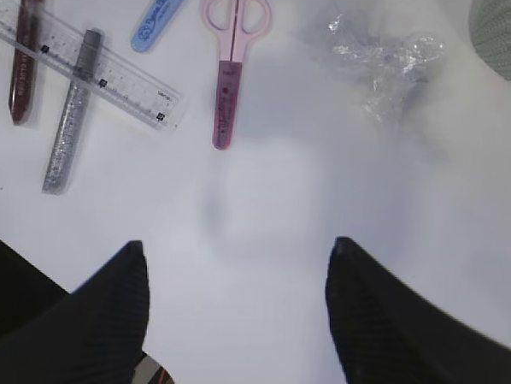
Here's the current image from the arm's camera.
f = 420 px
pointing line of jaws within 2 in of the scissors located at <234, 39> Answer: yep
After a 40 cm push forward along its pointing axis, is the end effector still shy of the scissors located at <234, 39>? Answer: nope
